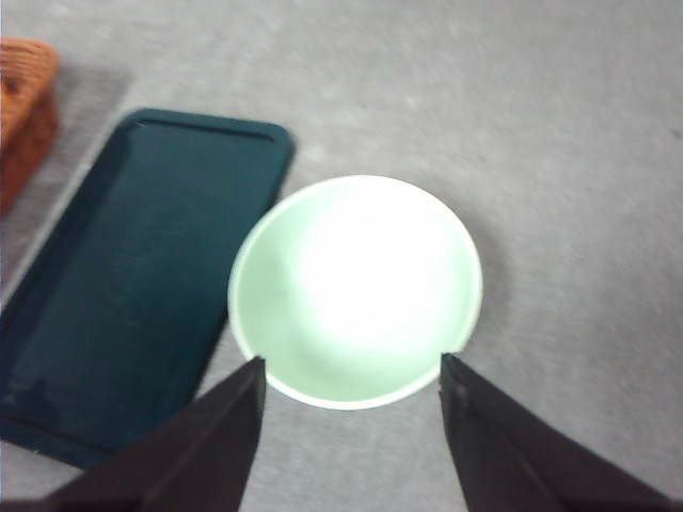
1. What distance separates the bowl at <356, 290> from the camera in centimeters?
31.8 cm.
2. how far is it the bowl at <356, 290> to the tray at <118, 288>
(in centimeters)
16.7 cm.
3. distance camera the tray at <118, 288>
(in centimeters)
33.8 cm.
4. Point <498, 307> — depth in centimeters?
29.8 cm.
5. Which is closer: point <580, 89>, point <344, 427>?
Point <344, 427>.
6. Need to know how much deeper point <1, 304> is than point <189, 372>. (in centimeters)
4.9 cm.
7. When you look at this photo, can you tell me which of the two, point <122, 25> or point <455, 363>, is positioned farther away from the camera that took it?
Point <122, 25>.
